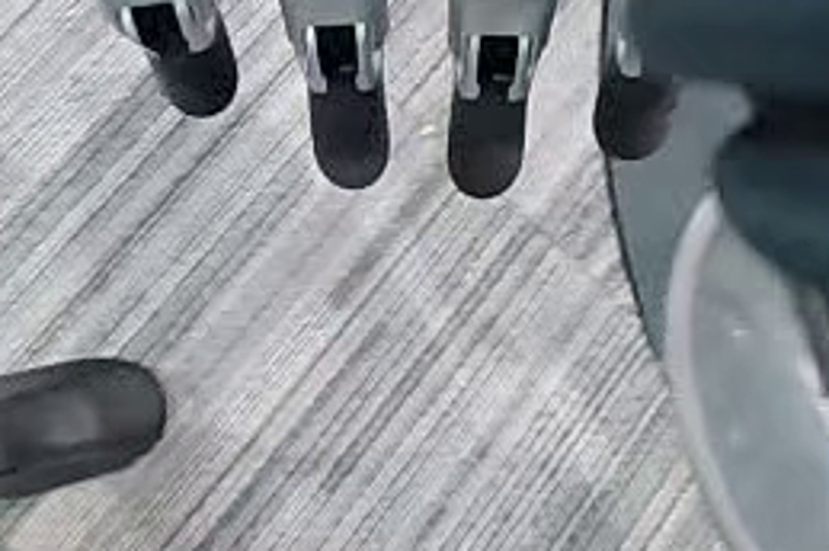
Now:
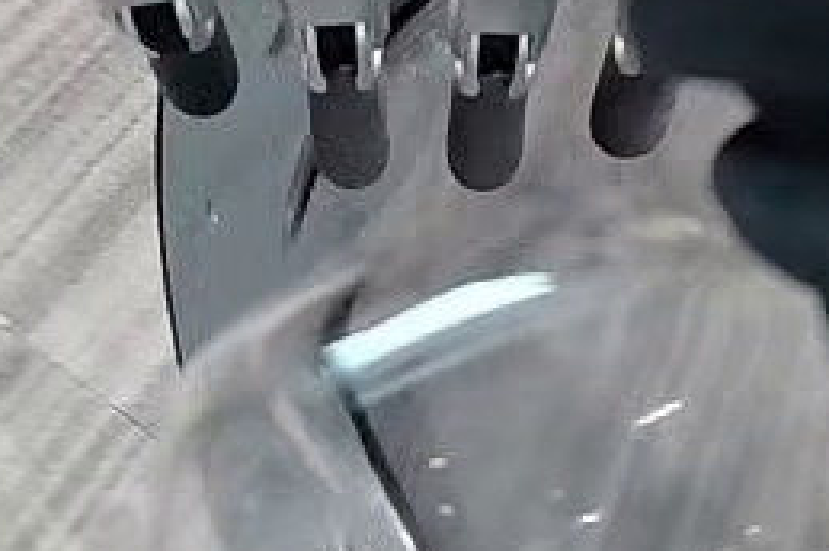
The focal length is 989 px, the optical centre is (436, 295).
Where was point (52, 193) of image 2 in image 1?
hidden
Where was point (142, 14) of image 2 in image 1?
on the gripper
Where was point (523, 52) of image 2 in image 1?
on the gripper
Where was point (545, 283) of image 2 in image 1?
out of view
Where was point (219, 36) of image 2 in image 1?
on the gripper
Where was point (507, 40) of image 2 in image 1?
on the gripper
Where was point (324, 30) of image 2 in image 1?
on the gripper
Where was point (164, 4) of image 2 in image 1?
on the gripper
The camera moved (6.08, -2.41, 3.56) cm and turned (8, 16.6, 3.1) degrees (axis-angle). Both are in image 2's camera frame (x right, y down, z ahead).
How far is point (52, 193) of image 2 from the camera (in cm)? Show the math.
Same point in image 1: hidden, so can't triangulate
Depth by eye: about 57.9 cm
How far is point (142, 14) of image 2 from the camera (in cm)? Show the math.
Same point in image 1: it moves with the camera, so can't triangulate
Depth by eye: about 14.3 cm
